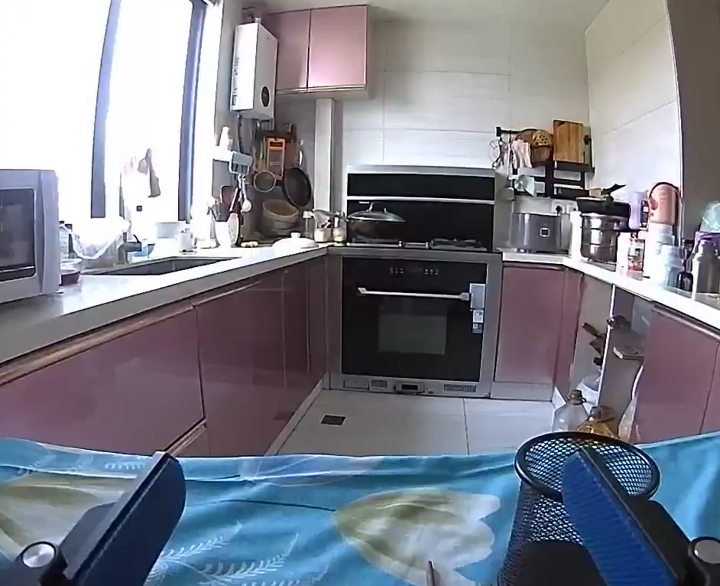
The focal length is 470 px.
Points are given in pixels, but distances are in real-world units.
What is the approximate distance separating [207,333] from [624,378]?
1453 mm

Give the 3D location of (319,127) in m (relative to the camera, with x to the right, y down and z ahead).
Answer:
(-0.254, -1.042, 2.833)

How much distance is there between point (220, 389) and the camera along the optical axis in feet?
4.16

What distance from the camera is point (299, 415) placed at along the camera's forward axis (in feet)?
6.98

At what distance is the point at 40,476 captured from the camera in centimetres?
33.7

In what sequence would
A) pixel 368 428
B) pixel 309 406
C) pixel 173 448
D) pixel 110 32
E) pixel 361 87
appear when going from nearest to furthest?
pixel 173 448 < pixel 110 32 < pixel 368 428 < pixel 309 406 < pixel 361 87

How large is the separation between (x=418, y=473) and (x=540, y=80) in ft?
9.56

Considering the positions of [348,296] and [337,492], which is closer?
[337,492]

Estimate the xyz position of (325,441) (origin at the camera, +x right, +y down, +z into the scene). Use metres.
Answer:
(-0.148, 0.634, 1.946)

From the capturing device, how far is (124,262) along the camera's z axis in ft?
4.87

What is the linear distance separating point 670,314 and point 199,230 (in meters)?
2.09

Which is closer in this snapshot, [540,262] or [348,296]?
[540,262]

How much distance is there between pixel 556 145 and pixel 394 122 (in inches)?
40.06

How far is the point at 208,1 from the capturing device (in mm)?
2101

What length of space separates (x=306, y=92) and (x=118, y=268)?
69.06 inches

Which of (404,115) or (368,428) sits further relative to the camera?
(404,115)

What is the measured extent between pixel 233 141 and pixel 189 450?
1.82m

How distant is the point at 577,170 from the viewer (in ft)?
8.61

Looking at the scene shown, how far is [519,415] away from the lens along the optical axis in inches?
86.38

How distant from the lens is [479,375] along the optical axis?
2.41 m

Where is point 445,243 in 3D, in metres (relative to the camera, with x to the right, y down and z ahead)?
(0.465, -0.272, 2.546)

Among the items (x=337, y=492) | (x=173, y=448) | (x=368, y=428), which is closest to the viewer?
(x=337, y=492)

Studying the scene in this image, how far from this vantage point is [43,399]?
0.60 metres
